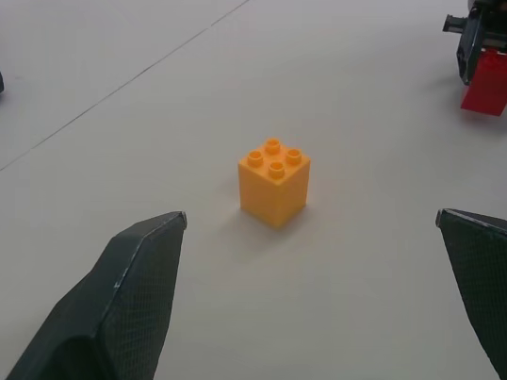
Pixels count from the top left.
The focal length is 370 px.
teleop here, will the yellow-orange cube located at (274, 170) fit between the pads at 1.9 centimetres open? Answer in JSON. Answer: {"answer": false}
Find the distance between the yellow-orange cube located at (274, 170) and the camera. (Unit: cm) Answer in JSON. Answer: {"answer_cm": 20.0}
